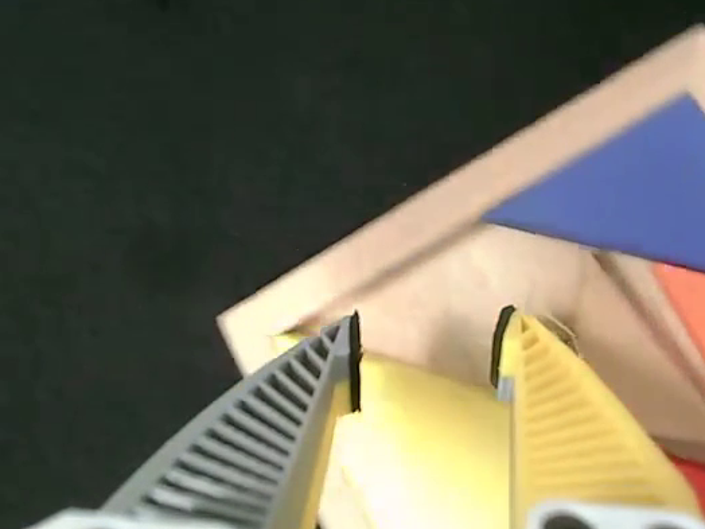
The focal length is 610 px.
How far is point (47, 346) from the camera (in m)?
0.153
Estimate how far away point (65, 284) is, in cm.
15.3
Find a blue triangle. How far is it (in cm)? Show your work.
Position in the image: (662, 193)
Opposite edges: (653, 259), (690, 97)
Span in the image = √((690 - 653)² + (259 - 97)²) = 166 px
True span ≈ 3.5 cm
Depth = focal length · true span / span in the image = 610 · 3.5 / 166 = 12.9 cm
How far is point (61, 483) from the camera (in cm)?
15.2
